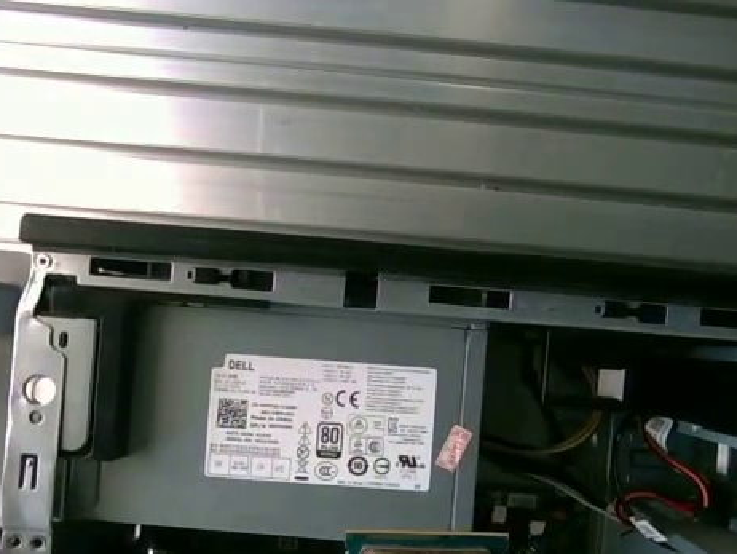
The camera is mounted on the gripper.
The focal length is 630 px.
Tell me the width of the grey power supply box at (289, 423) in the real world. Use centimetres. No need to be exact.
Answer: 8 cm
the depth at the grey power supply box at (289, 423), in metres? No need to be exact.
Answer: 0.22 m
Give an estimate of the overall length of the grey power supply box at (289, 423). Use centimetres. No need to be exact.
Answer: 11 cm
